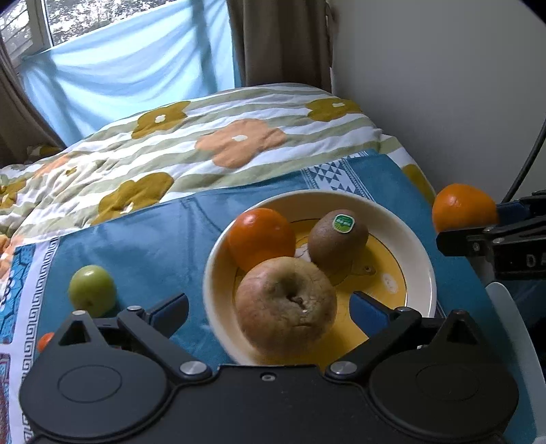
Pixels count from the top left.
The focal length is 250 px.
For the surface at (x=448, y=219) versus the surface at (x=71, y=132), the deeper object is the surface at (x=71, y=132).
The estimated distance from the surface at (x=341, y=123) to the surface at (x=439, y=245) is 74.3 cm.
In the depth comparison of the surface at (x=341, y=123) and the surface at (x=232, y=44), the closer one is the surface at (x=341, y=123).
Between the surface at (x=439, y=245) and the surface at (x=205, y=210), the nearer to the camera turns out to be the surface at (x=439, y=245).
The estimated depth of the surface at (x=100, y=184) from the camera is 72.4 cm.
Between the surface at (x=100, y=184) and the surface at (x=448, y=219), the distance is 92.6 cm.
